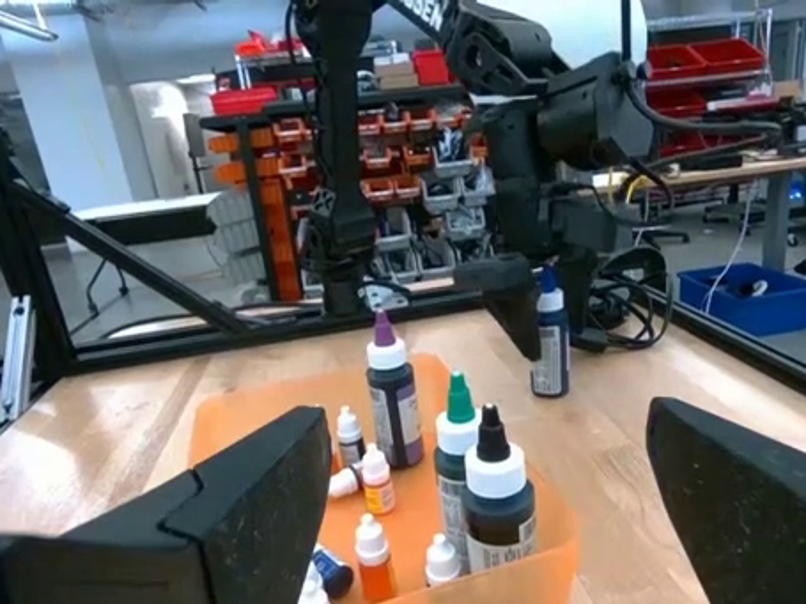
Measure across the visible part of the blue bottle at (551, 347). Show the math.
Real span ≈ 10.1 cm
Edge pixels: (548, 395), (557, 282)
Span in the image = √((557 − 548)² + (395 − 282)²) = 113 px
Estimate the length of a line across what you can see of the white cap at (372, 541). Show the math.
Real span ≈ 2.4 cm
Edge pixels: (372, 516), (372, 565)
Span in the image = 565 − 516 = 49 px
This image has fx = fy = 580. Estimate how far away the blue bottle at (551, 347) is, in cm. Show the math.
Depth = focal length × real span / span in the image = 580 × 10.1 / 113 = 51.8 cm
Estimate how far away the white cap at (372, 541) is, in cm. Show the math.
Depth = focal length × real span / span in the image = 580 × 2.4 / 49 = 28.4 cm
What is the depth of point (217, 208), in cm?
259.9
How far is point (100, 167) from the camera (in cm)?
451.0
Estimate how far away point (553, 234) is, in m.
0.480
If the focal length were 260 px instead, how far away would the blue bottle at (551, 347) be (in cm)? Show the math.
Depth = focal length × real span / span in the image = 260 × 10.1 / 113 = 23.2 cm
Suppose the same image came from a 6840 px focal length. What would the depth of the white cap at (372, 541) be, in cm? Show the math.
Depth = focal length × real span / span in the image = 6840 × 2.4 / 49 = 335.0 cm
